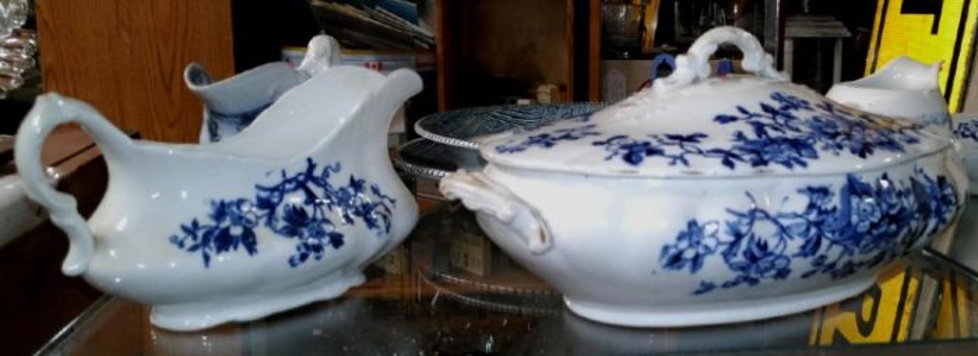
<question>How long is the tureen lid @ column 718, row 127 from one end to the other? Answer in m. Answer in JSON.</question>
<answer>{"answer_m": 0.251}</answer>
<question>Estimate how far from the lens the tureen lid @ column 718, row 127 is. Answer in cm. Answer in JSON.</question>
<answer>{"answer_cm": 79.5}</answer>
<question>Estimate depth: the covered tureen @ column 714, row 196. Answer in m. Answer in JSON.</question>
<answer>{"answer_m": 0.760}</answer>
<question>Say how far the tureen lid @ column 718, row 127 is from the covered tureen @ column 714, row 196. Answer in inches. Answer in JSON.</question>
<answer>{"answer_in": 2.0}</answer>
